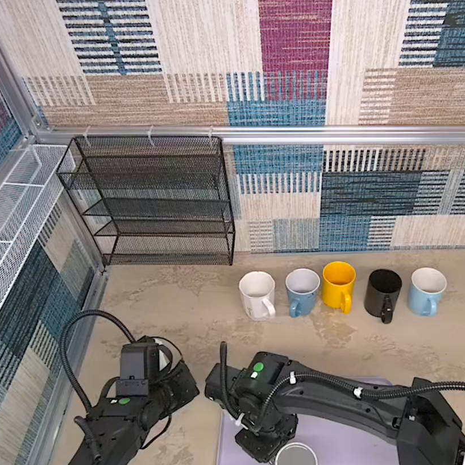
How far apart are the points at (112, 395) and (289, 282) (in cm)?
50.4
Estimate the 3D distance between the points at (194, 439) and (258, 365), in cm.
36.2
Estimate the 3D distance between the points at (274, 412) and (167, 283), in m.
0.66
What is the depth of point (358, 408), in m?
0.55
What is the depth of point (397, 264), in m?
1.21
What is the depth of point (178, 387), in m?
0.78
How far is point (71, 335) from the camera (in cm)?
113.1
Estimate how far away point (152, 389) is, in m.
0.71
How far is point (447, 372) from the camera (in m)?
1.00
